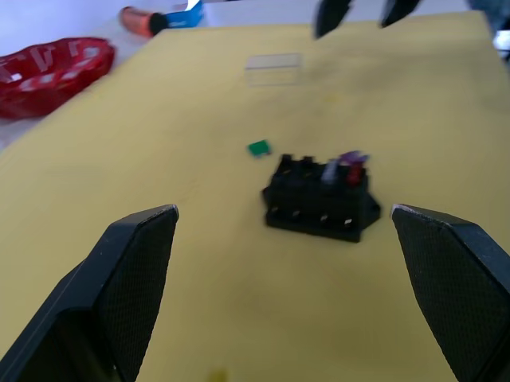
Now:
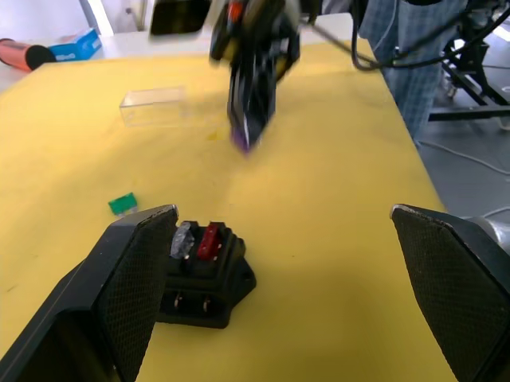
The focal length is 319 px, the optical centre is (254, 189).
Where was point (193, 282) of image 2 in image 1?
[340, 203]
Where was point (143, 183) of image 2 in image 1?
[273, 133]
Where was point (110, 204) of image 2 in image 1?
[248, 147]
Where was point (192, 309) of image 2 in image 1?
[332, 226]
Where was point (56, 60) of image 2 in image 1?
[169, 26]
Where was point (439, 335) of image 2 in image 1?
on the gripper
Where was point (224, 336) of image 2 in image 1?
[357, 248]
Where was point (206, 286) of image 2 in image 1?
[351, 206]
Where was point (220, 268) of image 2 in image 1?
[362, 194]
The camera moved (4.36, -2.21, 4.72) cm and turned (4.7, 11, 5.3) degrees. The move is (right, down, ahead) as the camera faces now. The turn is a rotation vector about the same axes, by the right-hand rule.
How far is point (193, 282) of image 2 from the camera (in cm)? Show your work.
Same point in image 1: (340, 203)
Lens distortion: small
With the camera's turn undone = (340, 203) rotated by (-4.7, -11, -5.3) degrees = (279, 223)
Shift in x = 279 - 193 = 86 px
Pixels from centre = 279 - 254 = 25 px
Depth = (focal length * move right - pixels from centre * move ahead) / shift = (319 * 4.36 - 25 * 4.72) / 86 = (1390.84 - 118) / 86 = 1272.84 / 86 = 14.8 cm
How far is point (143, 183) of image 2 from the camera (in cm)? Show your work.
Same point in image 1: (273, 133)
Lens distortion: small
With the camera's turn undone = (273, 133) rotated by (-4.7, -11, -5.3) degrees = (208, 161)
Shift in x = 208 - 143 = 65 px
Pixels from centre = 208 - 254 = -46 px
Depth = (focal length * move right - pixels from centre * move ahead) / shift = (319 * 4.36 - (-46) * 4.72) / 65 = (1390.84 - (-217.12)) / 65 = 1607.96 / 65 = 24.7 cm
